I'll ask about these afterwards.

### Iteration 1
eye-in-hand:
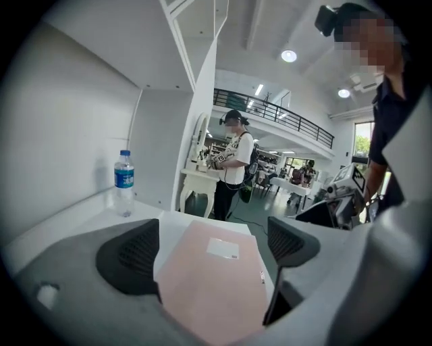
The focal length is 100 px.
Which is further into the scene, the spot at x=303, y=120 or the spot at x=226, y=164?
The spot at x=303, y=120
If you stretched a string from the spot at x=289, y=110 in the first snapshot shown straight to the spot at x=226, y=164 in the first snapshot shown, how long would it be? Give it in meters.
4.97m

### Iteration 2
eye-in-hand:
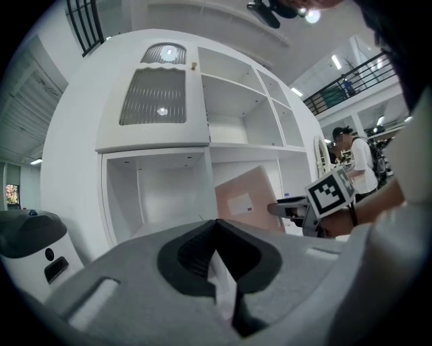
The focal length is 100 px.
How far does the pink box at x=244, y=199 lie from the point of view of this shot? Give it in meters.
0.31m
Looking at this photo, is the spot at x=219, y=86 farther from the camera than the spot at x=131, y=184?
Yes
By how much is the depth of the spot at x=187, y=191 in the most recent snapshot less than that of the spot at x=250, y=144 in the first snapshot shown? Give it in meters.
0.55m
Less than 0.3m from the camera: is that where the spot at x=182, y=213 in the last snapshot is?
No
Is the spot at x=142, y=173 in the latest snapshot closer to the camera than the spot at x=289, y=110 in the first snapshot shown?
Yes
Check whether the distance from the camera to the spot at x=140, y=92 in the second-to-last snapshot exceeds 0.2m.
Yes
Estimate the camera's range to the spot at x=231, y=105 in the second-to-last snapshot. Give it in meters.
3.89m
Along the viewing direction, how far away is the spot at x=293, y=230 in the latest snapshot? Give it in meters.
0.50m
